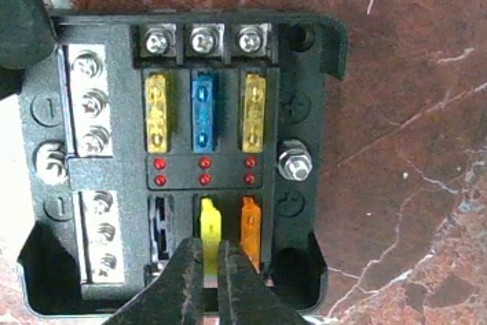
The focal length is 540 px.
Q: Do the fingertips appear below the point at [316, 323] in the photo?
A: No.
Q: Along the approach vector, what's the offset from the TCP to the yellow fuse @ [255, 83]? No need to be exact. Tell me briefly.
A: Approximately 0.03 m.
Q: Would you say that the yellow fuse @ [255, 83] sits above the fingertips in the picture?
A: Yes.
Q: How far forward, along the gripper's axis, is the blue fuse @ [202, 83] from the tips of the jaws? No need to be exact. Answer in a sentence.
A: That'd be 0.03 m.
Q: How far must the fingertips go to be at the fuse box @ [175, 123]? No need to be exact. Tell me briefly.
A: approx 0.03 m
